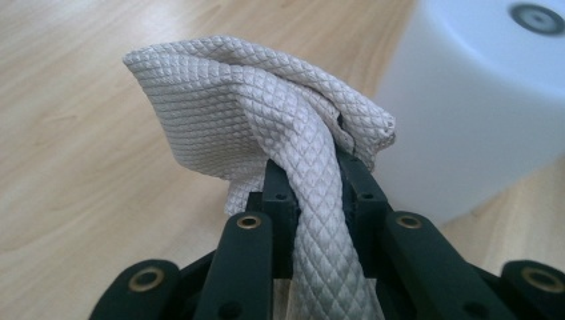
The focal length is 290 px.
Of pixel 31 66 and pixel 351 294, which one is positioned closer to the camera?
pixel 351 294

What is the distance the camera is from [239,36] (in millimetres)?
268

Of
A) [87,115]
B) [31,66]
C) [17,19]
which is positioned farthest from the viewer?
[17,19]

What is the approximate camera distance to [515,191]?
0.658 ft

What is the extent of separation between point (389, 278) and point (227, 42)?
0.271ft

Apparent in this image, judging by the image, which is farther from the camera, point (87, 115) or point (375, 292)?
point (87, 115)

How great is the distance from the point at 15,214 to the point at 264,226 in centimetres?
19.5

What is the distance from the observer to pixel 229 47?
93 millimetres

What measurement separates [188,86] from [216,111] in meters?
0.011

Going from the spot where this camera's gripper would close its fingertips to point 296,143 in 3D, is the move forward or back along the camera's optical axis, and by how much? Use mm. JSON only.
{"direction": "back", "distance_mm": 27}

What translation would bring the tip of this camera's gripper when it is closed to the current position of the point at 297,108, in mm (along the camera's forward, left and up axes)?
(-27, 5, 23)

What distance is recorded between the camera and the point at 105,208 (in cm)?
18.3

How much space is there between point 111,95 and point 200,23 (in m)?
0.109

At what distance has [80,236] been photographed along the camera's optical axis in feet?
0.569

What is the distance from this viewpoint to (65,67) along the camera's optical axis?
24.1 centimetres

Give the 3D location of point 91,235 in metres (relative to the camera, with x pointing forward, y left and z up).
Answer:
(0.174, 0.116, -0.046)

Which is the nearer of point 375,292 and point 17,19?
point 375,292

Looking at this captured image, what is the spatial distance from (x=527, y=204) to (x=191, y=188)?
0.747 feet

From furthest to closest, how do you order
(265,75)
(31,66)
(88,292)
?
(31,66)
(88,292)
(265,75)

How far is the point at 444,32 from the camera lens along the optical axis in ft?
0.311

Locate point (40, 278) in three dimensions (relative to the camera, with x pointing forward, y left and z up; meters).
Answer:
(0.162, 0.136, -0.066)

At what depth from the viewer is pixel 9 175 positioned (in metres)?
0.191

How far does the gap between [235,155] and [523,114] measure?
0.099 meters

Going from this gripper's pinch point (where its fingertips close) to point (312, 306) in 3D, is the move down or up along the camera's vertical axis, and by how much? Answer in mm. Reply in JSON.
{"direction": "down", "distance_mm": 27}

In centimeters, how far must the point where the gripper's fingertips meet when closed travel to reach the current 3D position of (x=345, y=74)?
16.6

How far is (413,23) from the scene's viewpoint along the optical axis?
11.0 centimetres

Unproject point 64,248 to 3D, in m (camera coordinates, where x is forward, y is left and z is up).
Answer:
(0.170, 0.129, -0.052)
